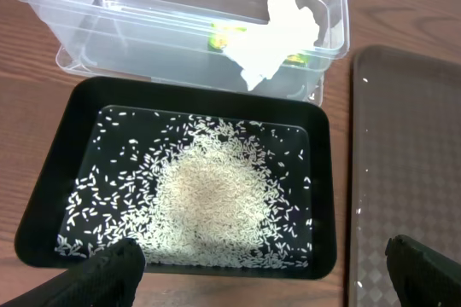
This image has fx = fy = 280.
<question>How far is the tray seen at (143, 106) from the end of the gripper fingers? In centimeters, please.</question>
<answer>27.9 cm</answer>
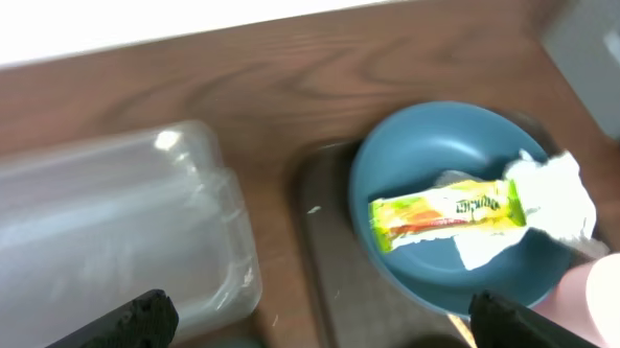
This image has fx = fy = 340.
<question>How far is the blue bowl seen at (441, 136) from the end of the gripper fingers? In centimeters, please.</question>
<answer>30.8 cm</answer>
